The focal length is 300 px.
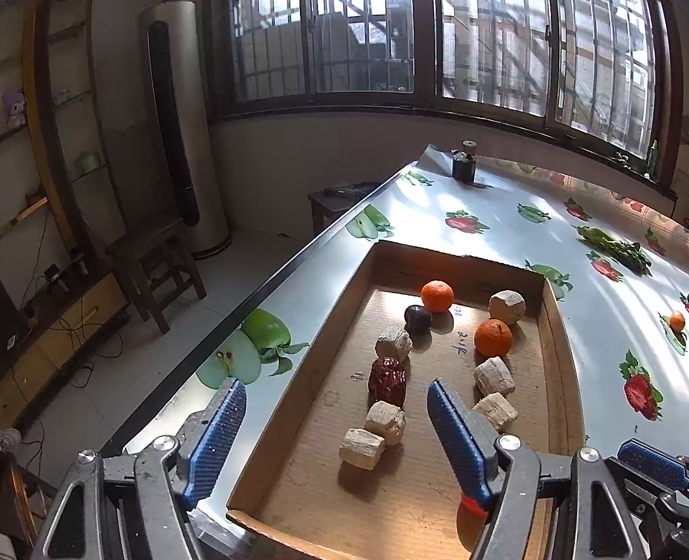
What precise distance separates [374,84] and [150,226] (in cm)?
138.3

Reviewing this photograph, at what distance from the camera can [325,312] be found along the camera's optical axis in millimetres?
291

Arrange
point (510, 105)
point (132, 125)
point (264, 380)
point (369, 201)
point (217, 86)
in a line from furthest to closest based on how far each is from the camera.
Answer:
1. point (217, 86)
2. point (132, 125)
3. point (510, 105)
4. point (369, 201)
5. point (264, 380)

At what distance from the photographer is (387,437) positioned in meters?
0.171

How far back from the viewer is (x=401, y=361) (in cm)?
22.8

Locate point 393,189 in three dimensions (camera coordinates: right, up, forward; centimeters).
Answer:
(8.7, 16.3, 51.5)

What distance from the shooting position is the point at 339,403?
0.209 meters

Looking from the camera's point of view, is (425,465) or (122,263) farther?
(122,263)

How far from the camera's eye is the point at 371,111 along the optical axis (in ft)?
4.150

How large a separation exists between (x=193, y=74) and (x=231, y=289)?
1.315 m

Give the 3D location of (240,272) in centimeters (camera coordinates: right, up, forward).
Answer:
(-60.0, 4.9, 166.5)

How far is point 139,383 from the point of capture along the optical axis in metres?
1.029

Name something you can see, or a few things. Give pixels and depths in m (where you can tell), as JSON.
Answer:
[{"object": "tall tower air conditioner", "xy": [183, 130], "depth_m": 1.360}, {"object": "small dark bottle", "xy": [465, 164], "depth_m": 0.612}, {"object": "purple plush toy", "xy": [14, 108]}, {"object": "barred windows", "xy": [485, 47]}, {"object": "wooden stool", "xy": [154, 271], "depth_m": 1.572}]

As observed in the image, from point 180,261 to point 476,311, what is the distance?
158.0cm

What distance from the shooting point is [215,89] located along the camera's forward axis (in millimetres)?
1525

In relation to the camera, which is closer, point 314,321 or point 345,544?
point 345,544

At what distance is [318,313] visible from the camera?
11.30 inches

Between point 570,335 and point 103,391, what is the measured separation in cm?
159.1
